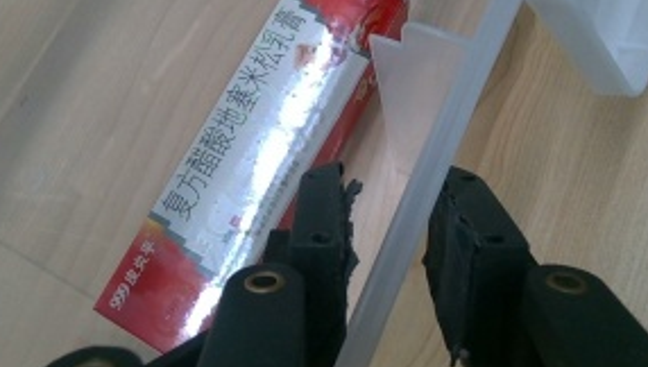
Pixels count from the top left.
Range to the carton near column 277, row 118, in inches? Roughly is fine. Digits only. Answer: 6
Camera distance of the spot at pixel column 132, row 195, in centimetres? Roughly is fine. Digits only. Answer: 20
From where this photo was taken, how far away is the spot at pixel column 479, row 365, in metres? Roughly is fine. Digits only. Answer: 0.08
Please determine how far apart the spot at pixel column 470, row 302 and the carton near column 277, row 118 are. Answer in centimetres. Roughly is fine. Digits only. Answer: 10
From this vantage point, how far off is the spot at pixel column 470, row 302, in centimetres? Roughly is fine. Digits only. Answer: 8
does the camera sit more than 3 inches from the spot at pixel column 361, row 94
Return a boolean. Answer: True
